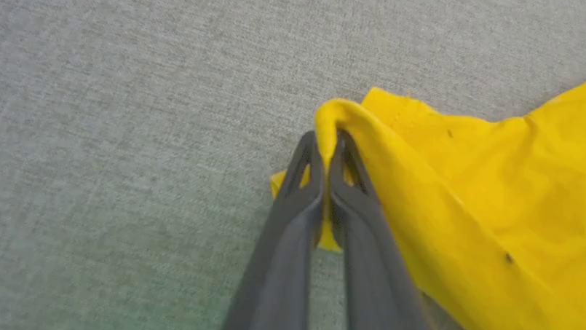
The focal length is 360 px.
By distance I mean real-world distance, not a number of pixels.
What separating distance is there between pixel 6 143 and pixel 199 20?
71 mm

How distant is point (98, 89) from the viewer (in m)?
0.114

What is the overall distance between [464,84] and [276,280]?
4.61 inches

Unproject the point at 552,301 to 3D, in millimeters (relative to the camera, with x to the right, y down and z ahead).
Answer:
(75, 39, 102)

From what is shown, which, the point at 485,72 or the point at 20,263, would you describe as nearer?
the point at 20,263

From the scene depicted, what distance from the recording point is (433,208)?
10.4 centimetres

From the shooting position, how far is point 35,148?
0.351 ft

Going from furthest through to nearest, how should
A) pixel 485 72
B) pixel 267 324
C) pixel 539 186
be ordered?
pixel 485 72, pixel 539 186, pixel 267 324

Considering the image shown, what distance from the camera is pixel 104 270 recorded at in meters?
0.102

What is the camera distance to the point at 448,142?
126 millimetres

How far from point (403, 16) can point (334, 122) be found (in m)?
0.078

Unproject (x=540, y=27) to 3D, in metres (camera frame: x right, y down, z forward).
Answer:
(0.123, -0.068, 0.160)

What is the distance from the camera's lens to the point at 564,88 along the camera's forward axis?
14.9 cm

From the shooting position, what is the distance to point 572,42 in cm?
16.1

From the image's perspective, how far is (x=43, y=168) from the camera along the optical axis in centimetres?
10.6

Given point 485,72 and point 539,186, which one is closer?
point 539,186

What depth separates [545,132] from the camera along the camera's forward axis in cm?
13.1

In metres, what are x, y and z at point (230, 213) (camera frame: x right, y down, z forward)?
(-0.019, 0.014, 0.111)

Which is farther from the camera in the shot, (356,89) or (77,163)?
(356,89)

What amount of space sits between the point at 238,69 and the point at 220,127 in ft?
0.075

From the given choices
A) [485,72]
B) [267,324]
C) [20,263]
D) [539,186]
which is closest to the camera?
[267,324]

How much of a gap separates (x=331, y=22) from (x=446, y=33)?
2.09 inches

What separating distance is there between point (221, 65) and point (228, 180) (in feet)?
0.136
